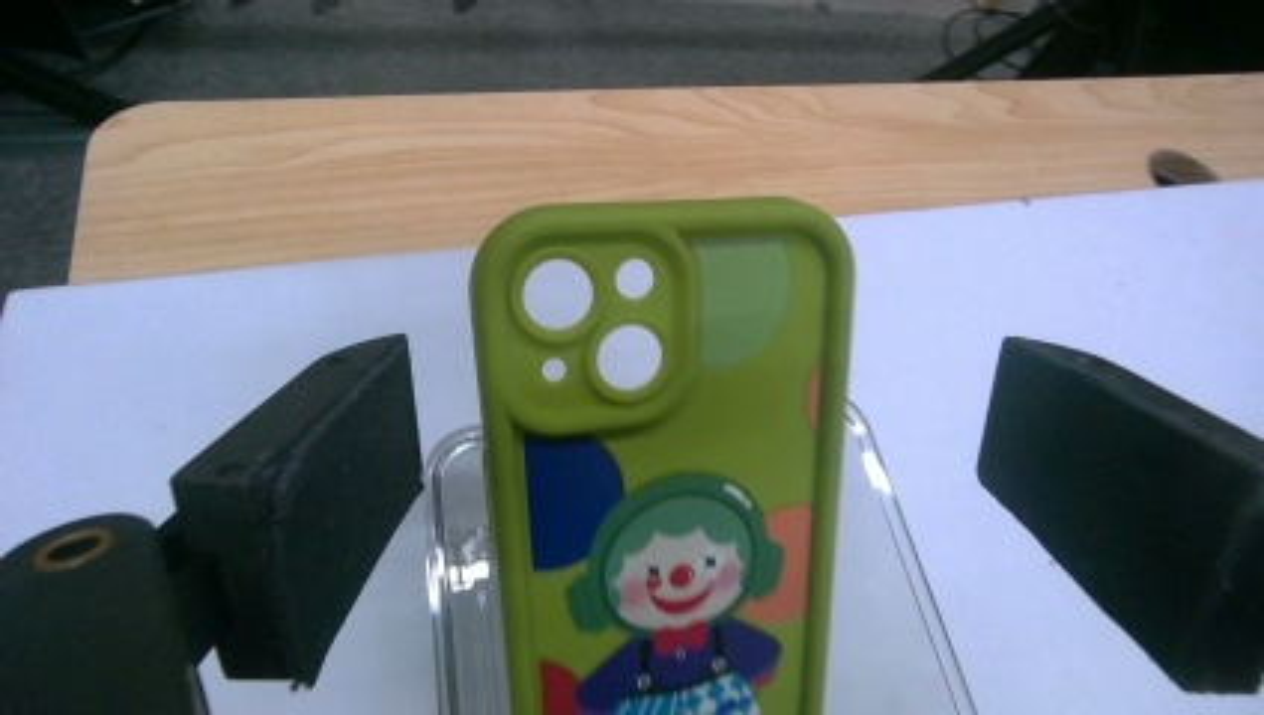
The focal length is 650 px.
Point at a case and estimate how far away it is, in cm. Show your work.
Location: (672, 448)
Opposite edges: (487, 457), (839, 457)
Apparent size = 839 − 487 = 352 px
Real size ≈ 7.5 cm
Distance from the camera = focal length × real size ÷ apparent size = 650 × 7.5 ÷ 352 = 13.8 cm
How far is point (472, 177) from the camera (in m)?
0.282
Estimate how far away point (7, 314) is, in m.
0.201
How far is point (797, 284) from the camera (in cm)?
13.0
